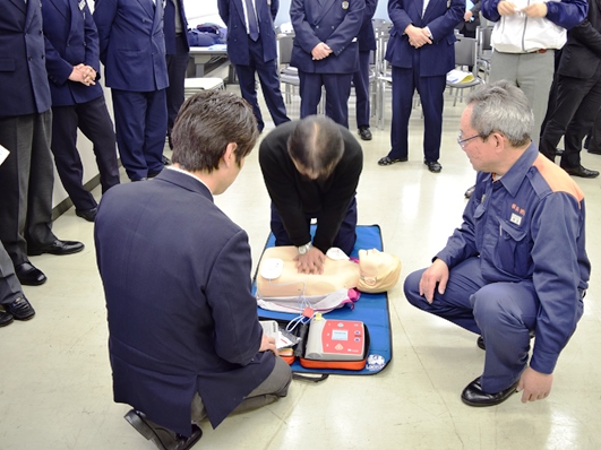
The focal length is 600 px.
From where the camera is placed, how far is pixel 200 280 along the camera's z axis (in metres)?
1.62

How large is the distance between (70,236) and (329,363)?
1.97m

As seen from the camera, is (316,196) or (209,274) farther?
(316,196)

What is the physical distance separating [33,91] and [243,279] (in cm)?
188

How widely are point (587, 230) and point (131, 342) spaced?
9.64ft

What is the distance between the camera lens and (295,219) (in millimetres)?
2746

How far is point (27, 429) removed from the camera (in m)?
2.13

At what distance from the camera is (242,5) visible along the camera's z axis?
5018mm

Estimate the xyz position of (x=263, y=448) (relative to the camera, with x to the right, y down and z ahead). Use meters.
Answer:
(-0.12, 0.75, 2.03)

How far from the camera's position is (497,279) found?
2.21 metres

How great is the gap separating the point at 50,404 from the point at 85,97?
6.33ft

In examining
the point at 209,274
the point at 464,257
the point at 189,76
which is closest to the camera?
the point at 209,274

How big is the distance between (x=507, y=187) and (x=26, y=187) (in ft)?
7.53

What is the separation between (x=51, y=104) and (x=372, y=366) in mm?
2213

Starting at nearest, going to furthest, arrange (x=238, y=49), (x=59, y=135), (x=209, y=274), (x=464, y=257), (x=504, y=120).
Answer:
(x=209, y=274)
(x=504, y=120)
(x=464, y=257)
(x=59, y=135)
(x=238, y=49)

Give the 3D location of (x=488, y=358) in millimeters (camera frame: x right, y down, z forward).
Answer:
(666, 475, 2124)

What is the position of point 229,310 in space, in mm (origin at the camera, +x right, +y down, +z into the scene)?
(-198, 238, 1684)

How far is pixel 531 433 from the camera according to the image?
207 cm

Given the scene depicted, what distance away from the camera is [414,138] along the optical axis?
5506 mm

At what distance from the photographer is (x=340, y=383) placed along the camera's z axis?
2325 mm

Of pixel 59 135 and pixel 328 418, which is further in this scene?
pixel 59 135

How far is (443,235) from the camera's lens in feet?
11.7
